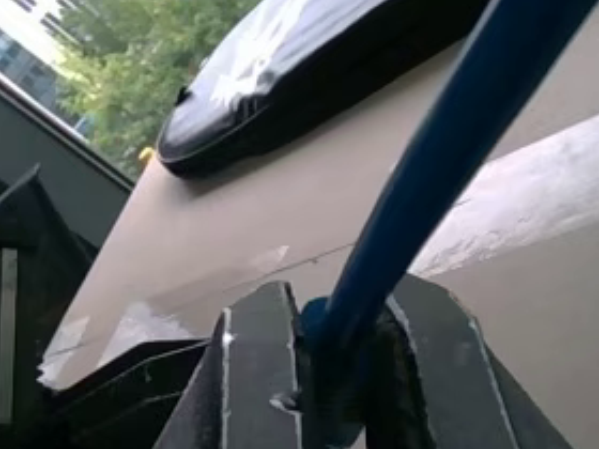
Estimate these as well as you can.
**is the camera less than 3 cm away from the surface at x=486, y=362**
no

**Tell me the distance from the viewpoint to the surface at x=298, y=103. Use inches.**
22.5

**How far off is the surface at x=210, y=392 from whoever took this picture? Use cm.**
7.5

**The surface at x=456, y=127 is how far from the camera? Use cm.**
6.4

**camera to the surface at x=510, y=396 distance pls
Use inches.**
2.9

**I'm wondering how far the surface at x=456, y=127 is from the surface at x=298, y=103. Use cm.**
51.3

